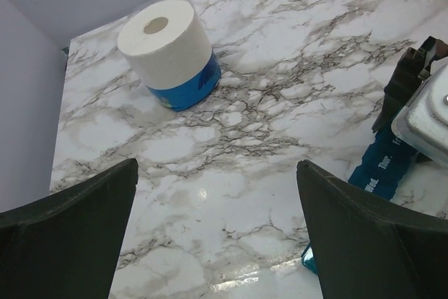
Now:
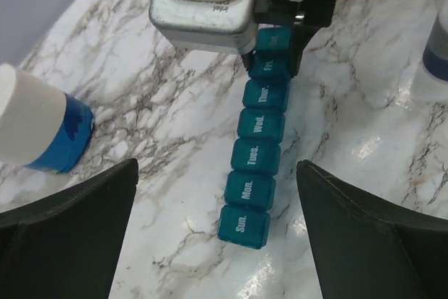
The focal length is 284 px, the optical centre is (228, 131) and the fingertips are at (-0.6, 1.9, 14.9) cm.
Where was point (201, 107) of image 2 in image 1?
[327, 123]
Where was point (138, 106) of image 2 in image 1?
[266, 90]
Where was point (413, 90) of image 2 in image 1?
out of view
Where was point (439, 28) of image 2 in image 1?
out of view
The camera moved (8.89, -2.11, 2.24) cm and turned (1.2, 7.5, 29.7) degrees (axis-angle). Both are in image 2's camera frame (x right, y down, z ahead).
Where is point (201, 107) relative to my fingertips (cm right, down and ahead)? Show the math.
Same point in image 1: (327, 123)
Lens distortion: small
Without the rotation = (327, 123) rotated by (-1.2, -7.5, -29.7) degrees = (274, 92)
Disparity in x = 274 - 201 = 73 px
Pixels from centre = 274 - 228 = 46 px
Depth = (focal length * move right - pixels from centre * move ahead) / disparity = (284 * 8.89 - 46 * 2.24) / 73 = (2524.76 - 103.04) / 73 = 2421.72 / 73 = 33.2 cm
Right of the camera = (x - centre x) * depth / focal length = (201 - 228) * 33.2 / 284 = -3.2 cm
Down from the camera = (y - centre y) * depth / focal length = (107 - 131) * 33.2 / 284 = -2.8 cm
From the fingertips = (right, down, depth) - fingertips = (-3.2, -2.8, 33.2) - (-0.6, 1.9, 14.9) = (-2.6, -4.7, 18.3) cm
Would closing now pinch that exact spot? no
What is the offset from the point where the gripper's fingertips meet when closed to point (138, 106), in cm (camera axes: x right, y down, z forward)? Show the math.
Same point in image 1: (266, 90)
Lens distortion: small
Without the rotation = (266, 90) rotated by (-1.2, -7.5, -29.7) degrees = (207, 92)
Disparity in x = 207 - 138 = 69 px
Pixels from centre = 207 - 228 = -21 px
Depth = (focal length * move right - pixels from centre * move ahead) / disparity = (284 * 8.89 - (-21) * 2.24) / 69 = (2524.76 - (-47.04)) / 69 = 2571.8 / 69 = 37.3 cm
Right of the camera ≈ -11.9 cm
Down from the camera ≈ -3.4 cm
From the fingertips = (right, down, depth) - fingertips = (-11.9, -3.4, 37.3) - (-0.6, 1.9, 14.9) = (-11.3, -5.3, 22.4) cm
Would closing now pinch that exact spot? no
